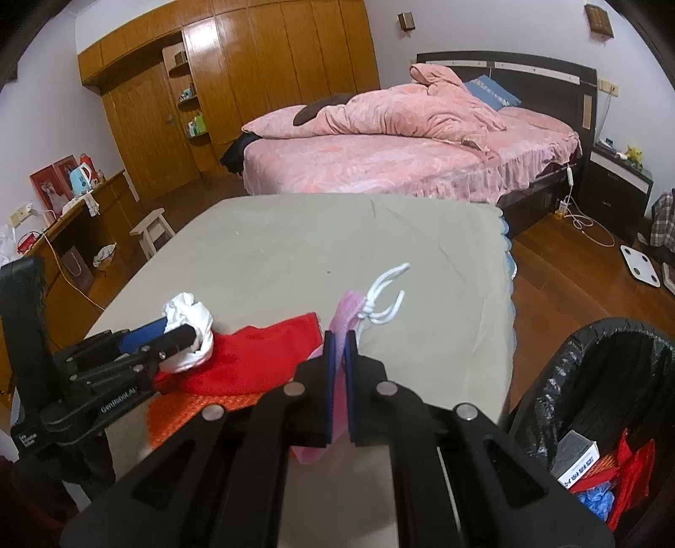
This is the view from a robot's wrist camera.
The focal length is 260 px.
### What distance is the spot at pixel 464,207 from the camera at, in inches? No need to be exact. Just the number.
14

### What depth would a depth sensor at the camera report for the spot at pixel 157,213, in inches? No need to be exact. Just the number.
61

### Let me know whether the spot at pixel 542,323 is farther from the camera than 56 in. Write 1 for yes and 0 for no.
0

### What's the range from the camera to the spot at pixel 277,239, in inches? No need to be exact. Just the number.
14

### Is it the case that the spot at pixel 471,119 is closer to the camera than the spot at pixel 343,449? Write 1 for yes and 0 for no.
0

### Roughly how far is the spot at pixel 471,119 from the spot at pixel 292,441 in the actual scene, in inches? No need to be exact. Just the number.
46

### Is the spot at pixel 292,441 at less than 2 in from the camera? Write 1 for yes and 0 for no.
0

